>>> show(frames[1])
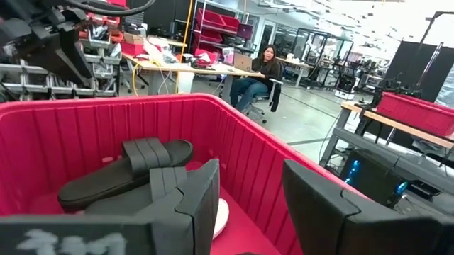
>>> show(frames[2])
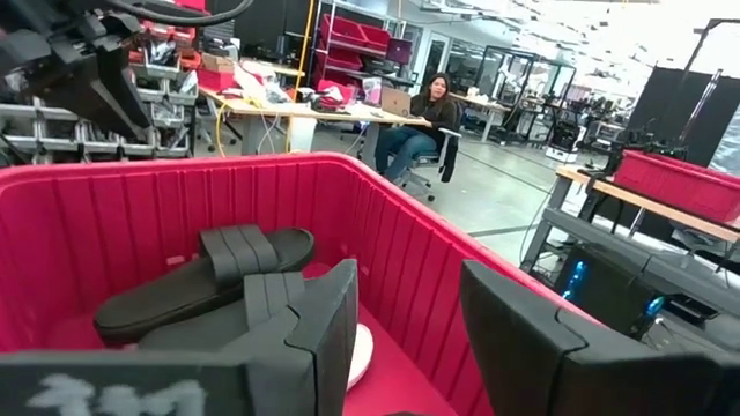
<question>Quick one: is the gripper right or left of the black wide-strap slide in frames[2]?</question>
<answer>right</answer>
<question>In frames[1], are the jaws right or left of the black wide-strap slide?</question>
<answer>right</answer>
